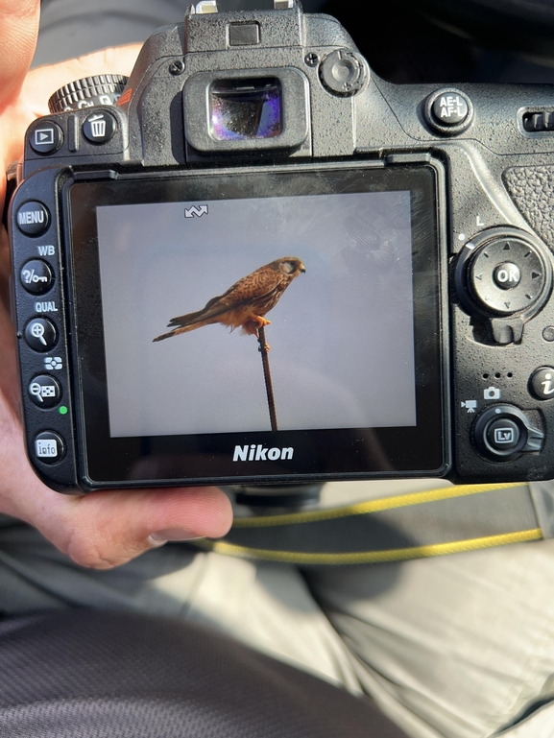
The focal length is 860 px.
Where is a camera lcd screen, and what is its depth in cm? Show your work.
Pixel: (246, 283)
Edges: (79, 329), (439, 318)
Size in pixels = sqrt((439 - 79)^2 + (329 - 318)^2) = 360 px
True size: about 7.5 cm
Depth = focal length * true size / size in pixels = 860 * 7.5 / 360 = 17.9 cm
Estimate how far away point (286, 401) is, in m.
0.181
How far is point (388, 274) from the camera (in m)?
0.176
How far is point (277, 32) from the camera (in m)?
0.172
